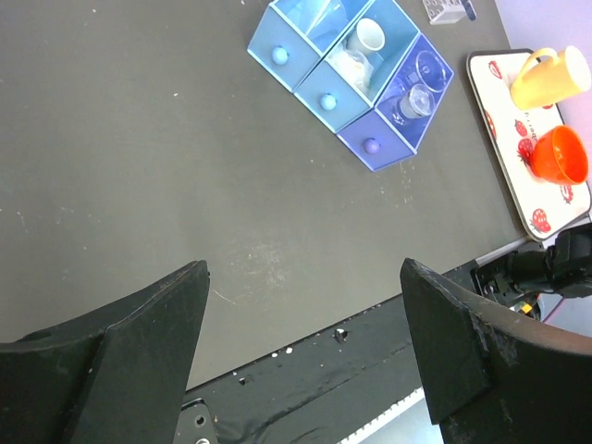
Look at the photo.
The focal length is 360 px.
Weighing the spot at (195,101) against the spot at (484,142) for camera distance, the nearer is the spot at (195,101).
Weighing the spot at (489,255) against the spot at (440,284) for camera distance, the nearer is the spot at (440,284).
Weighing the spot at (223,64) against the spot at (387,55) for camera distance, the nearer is the spot at (223,64).
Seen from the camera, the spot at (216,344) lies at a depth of 13.7 inches.
